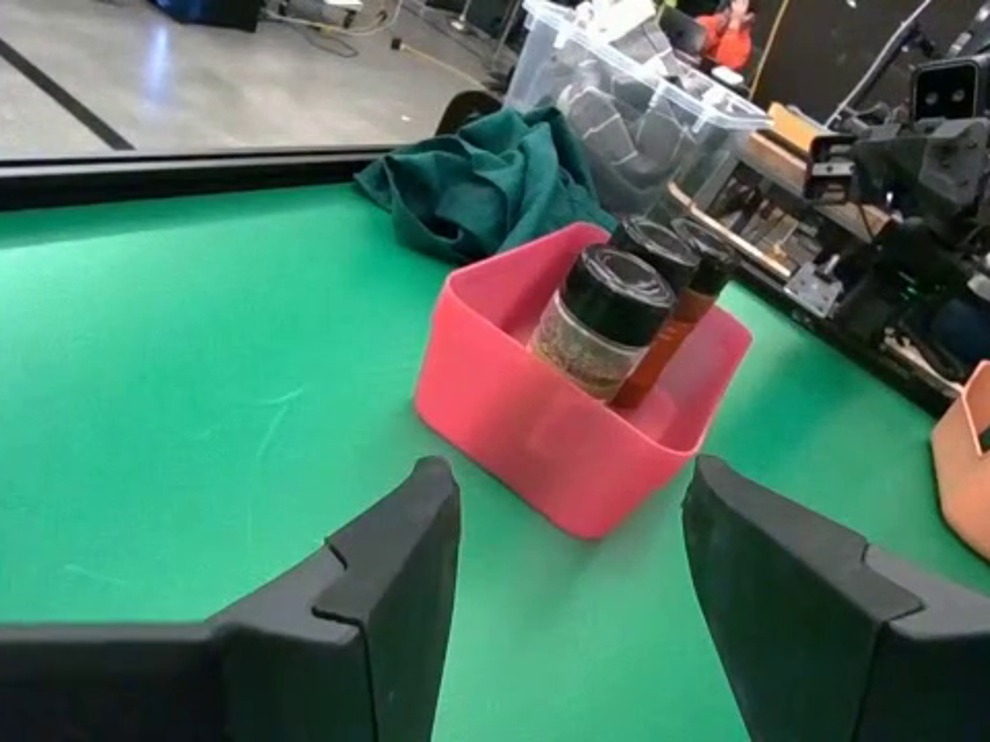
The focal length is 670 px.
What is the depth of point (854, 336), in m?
0.763
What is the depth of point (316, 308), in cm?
39.8
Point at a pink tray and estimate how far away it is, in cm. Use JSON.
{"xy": [580, 456], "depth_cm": 29.7}
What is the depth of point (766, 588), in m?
0.077
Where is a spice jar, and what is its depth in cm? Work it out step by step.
Position in the image: (609, 310)
Opposite edges: (559, 289), (647, 348)
Size in the image = sqrt((647 - 559)^2 + (348 - 289)^2) = 106 px
Physical size ≈ 4.6 cm
Distance from the camera = focal length * physical size / size in the image = 670 * 4.6 / 106 = 29.1 cm
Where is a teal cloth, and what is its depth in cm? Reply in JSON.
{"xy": [481, 188], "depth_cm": 49.9}
